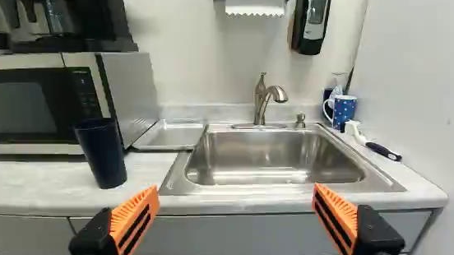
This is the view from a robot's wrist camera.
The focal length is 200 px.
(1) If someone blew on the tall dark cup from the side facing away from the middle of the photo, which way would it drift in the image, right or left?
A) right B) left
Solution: A
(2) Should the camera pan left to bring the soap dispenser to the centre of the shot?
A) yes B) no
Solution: B
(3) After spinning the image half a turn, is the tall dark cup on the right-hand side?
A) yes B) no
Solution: A
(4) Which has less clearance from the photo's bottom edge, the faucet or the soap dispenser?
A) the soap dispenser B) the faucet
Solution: B
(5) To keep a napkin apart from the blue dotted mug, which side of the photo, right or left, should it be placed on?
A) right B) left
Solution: B
